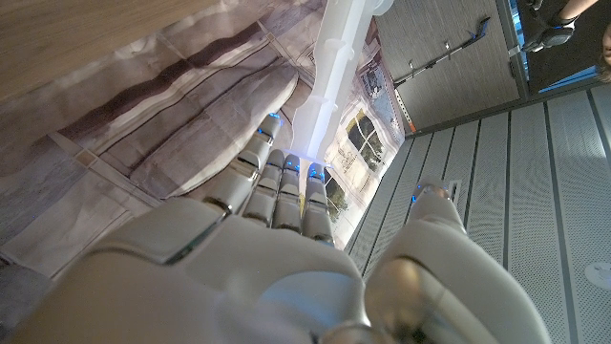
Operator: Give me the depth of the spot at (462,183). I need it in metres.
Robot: 1.58 m
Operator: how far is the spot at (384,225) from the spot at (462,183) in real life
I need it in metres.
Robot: 0.64 m
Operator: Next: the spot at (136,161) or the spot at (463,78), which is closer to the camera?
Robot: The spot at (136,161)
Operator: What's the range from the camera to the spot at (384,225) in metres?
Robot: 1.77 m
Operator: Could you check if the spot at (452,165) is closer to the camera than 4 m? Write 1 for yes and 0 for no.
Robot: 1
